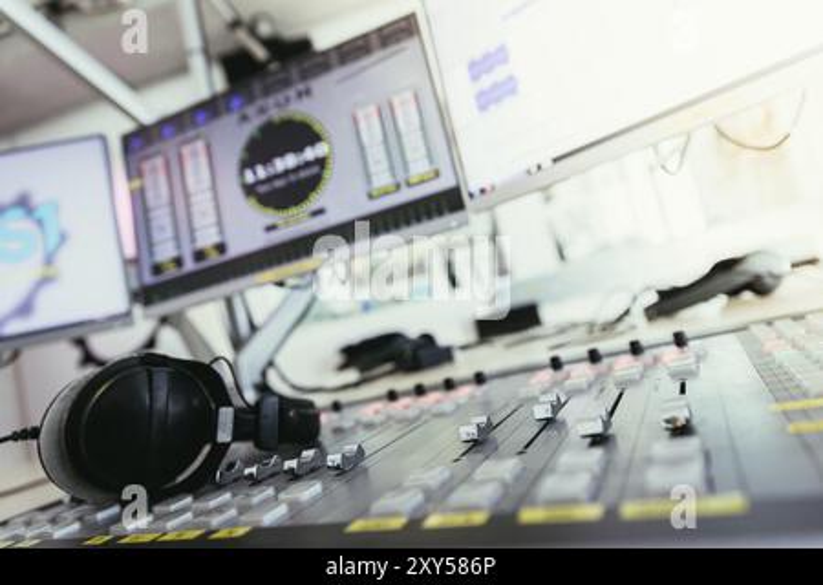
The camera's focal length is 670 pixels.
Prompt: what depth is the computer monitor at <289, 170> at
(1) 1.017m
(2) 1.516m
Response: (1)

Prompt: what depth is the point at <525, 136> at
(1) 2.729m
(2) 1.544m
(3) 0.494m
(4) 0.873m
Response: (4)

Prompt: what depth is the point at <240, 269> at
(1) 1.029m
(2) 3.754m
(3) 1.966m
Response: (1)

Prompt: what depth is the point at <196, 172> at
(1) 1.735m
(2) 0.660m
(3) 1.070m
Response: (3)

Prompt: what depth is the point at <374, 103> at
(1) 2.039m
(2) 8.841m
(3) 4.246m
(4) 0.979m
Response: (4)

